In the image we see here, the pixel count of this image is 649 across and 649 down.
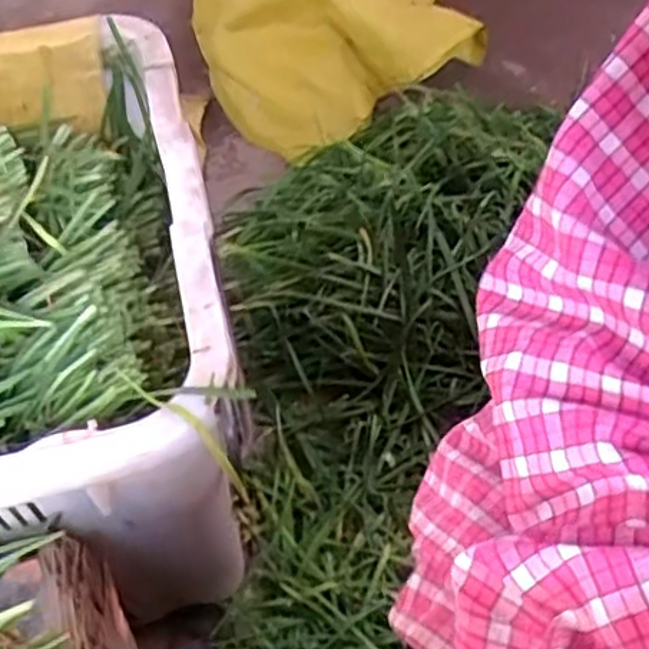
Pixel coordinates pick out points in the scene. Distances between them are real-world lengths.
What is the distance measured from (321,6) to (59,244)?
2.123ft

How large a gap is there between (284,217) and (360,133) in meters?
0.21

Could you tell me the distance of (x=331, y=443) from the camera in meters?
0.90

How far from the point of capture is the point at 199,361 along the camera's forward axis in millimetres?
531

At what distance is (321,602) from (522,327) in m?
0.54

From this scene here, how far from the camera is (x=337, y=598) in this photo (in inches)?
30.61

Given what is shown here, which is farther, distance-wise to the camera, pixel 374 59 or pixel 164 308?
pixel 374 59

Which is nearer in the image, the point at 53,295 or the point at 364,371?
the point at 53,295

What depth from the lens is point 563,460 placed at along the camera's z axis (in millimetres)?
278

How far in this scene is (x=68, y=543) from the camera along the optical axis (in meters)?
0.55

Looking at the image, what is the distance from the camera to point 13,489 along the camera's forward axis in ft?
1.65

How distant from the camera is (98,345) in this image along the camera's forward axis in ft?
1.93

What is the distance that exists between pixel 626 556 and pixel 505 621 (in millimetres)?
54

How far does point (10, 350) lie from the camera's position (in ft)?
2.02

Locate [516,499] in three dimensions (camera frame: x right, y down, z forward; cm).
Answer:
(6.8, 6.2, 29.9)

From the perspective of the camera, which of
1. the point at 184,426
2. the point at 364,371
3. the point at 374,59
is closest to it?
the point at 184,426

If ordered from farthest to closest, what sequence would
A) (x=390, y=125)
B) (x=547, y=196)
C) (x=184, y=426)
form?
1. (x=390, y=125)
2. (x=184, y=426)
3. (x=547, y=196)

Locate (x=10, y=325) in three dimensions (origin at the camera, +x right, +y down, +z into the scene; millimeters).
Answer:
(-217, 1, 596)

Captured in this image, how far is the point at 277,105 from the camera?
116.2 centimetres

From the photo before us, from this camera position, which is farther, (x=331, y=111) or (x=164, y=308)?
(x=331, y=111)

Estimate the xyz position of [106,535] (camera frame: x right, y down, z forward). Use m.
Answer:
(-0.157, 0.152, 0.622)

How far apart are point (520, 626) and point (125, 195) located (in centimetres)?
60.4

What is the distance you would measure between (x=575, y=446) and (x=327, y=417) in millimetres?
642
